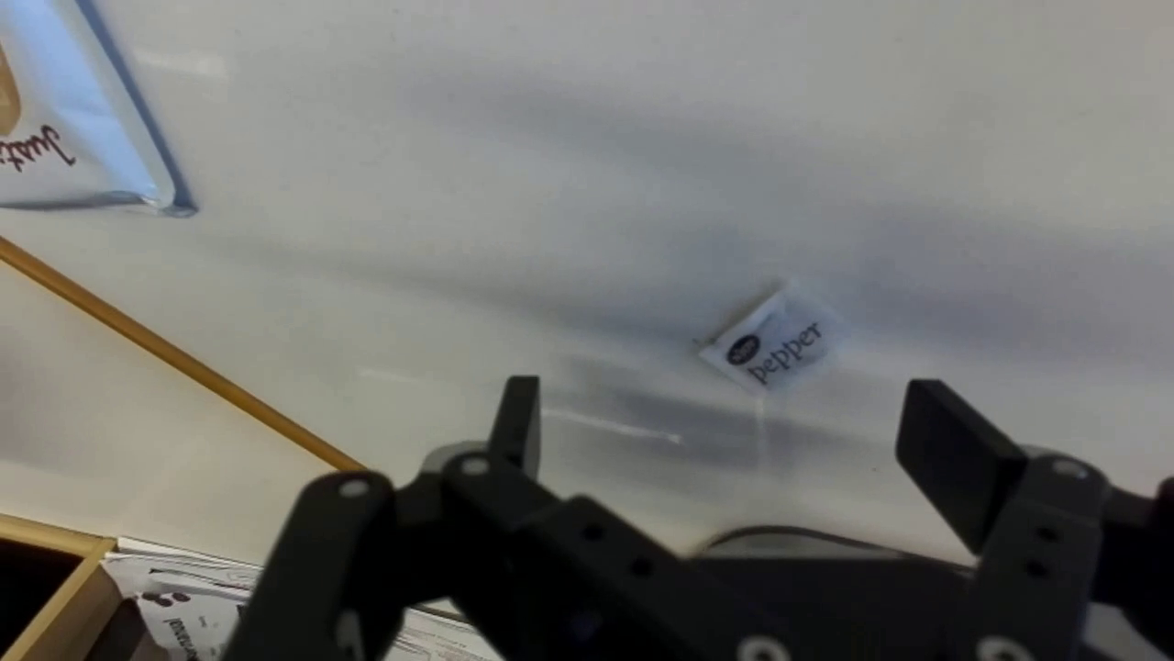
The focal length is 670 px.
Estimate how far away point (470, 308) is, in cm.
20.5
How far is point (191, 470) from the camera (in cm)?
28.7
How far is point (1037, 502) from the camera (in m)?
0.099
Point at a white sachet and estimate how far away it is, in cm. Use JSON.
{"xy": [780, 340], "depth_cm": 19.3}
